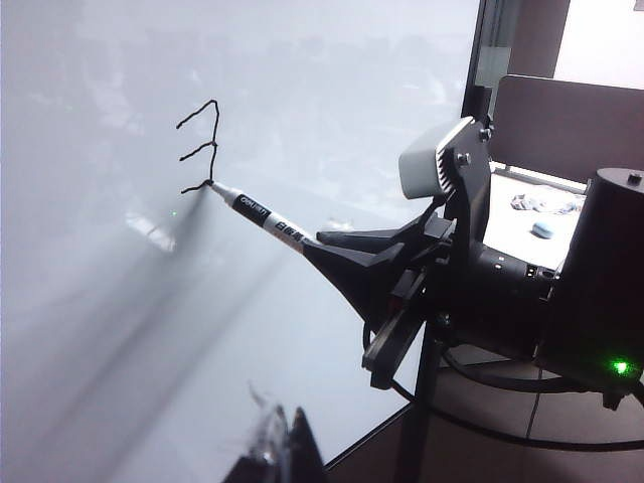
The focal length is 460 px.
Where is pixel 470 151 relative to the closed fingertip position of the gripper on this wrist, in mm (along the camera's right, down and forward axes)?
(80, -84, 138)

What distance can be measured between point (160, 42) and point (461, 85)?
0.36 metres

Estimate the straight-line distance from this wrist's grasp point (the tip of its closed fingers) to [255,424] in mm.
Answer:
413

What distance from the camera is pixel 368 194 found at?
18.84 inches

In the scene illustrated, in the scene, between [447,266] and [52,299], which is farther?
[52,299]

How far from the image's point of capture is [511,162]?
175.5cm

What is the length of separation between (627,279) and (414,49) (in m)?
0.33

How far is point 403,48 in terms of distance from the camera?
44.2 cm

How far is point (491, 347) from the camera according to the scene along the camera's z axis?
0.25 metres

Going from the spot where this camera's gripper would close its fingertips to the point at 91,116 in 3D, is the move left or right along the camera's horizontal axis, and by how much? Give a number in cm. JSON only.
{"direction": "left", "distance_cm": 13.3}

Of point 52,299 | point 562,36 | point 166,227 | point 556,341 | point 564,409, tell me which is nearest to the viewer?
point 556,341

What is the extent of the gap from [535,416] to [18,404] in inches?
65.70

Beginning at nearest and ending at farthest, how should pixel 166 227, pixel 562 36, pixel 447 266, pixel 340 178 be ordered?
pixel 447 266, pixel 166 227, pixel 340 178, pixel 562 36

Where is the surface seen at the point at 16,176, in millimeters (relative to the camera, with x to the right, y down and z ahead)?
(-176, -37, 257)

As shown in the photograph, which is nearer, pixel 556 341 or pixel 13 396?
pixel 556 341

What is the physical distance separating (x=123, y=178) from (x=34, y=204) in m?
0.05

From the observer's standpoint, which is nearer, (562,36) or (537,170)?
(537,170)

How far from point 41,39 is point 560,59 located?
9.662 ft

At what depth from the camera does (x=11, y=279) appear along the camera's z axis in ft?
0.89

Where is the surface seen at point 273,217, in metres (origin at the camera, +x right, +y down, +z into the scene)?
(-0.041, -0.018, 0.325)

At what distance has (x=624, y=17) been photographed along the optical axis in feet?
7.59

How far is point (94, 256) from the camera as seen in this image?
302mm

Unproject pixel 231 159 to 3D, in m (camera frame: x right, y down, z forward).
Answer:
(-0.076, -0.064, 0.350)

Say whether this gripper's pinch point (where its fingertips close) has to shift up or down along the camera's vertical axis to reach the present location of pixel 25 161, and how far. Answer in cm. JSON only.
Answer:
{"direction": "up", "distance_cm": 8.4}

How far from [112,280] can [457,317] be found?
23.0cm

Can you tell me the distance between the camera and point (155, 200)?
0.32 metres

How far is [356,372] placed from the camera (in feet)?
1.90
